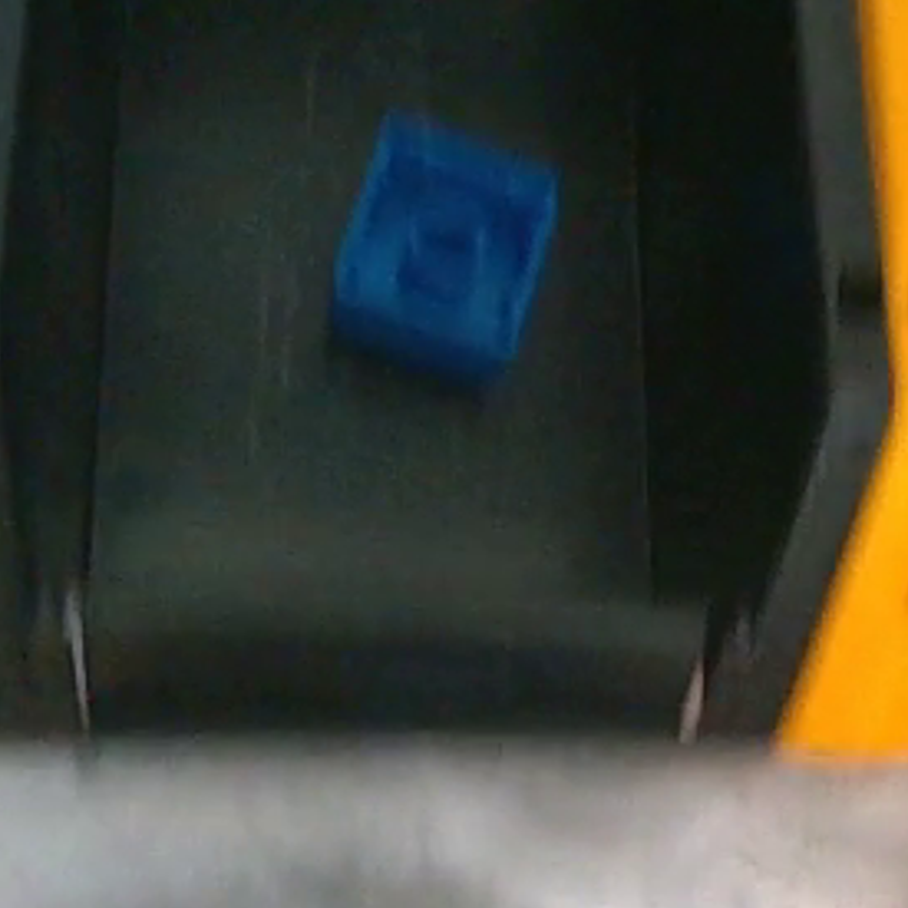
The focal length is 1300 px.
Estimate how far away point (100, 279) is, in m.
0.22
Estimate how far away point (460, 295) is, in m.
0.22
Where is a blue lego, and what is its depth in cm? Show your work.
Location: (444, 252)
Endpoints: (407, 361), (481, 145)
Size in pixels = sqrt((481 - 407)^2 + (361 - 145)^2) = 228 px
Real size ≈ 3.9 cm
Distance = focal length * real size / size in pixels = 1300 * 3.9 / 228 = 22.2 cm
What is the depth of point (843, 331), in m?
0.17
